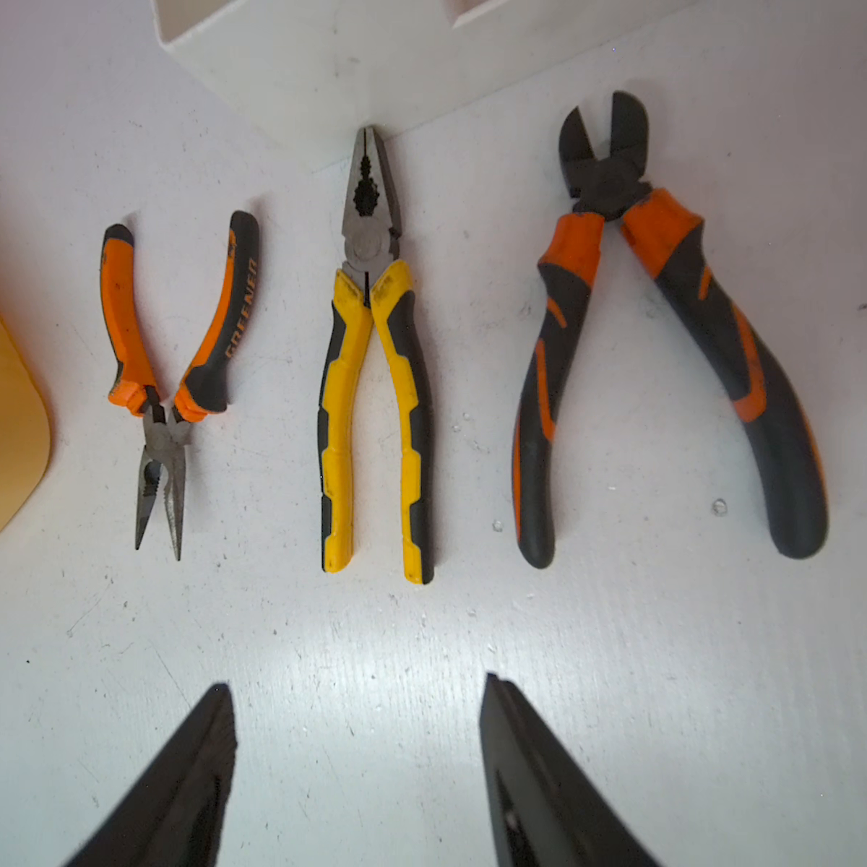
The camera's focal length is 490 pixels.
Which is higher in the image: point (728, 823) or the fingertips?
the fingertips
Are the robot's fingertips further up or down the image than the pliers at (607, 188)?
down
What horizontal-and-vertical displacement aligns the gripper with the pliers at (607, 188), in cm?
right 8.2 centimeters, then up 8.3 centimeters
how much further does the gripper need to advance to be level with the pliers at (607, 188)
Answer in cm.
12.9 centimeters
